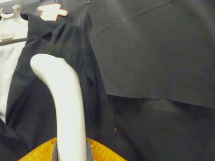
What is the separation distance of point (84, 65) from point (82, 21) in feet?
2.44

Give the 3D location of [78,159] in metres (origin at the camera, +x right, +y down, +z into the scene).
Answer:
(-0.021, 0.083, 0.089)

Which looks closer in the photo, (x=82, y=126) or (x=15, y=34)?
(x=82, y=126)

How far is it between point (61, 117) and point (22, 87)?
147mm

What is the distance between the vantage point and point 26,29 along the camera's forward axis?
0.762 feet

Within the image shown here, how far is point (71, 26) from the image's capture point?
0.29 metres

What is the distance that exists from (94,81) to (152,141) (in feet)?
1.33

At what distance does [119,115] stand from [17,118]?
529 mm

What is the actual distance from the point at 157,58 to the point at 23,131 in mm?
474

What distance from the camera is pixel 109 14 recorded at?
1.936ft

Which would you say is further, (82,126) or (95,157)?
(82,126)

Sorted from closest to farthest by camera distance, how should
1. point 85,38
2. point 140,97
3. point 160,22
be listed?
point 85,38
point 160,22
point 140,97

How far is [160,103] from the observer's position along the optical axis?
0.42m

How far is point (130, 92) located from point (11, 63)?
44.1 centimetres

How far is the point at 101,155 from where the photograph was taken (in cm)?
9.3

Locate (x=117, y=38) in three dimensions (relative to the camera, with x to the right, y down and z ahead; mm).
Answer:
(57, -232, 576)

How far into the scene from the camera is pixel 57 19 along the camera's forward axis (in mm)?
725

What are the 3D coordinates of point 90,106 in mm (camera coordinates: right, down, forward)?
(-38, 70, 284)

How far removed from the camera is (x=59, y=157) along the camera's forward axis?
3.46 inches

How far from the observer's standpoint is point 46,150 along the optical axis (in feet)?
0.30

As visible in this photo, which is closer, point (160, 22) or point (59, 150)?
point (59, 150)

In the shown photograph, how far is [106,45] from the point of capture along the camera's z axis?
0.65 meters

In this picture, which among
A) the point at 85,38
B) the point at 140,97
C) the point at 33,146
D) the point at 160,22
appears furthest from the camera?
the point at 140,97
